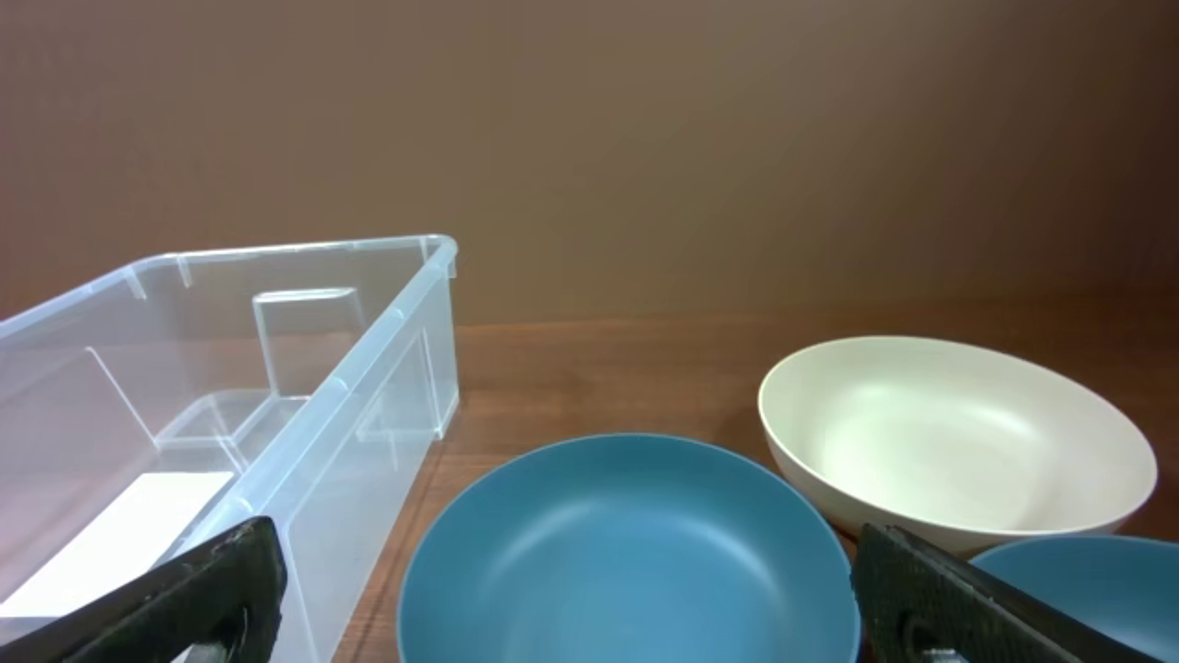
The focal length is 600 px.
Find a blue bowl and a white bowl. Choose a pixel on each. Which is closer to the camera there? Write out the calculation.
Blue bowl: at (629, 551), depth: about 33.7 cm
White bowl: at (944, 441), depth: about 40.4 cm
Depths: 33.7 < 40.4
Closer to the camera: blue bowl
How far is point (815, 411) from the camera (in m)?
0.42
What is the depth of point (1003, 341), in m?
0.52
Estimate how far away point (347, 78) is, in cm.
53.9
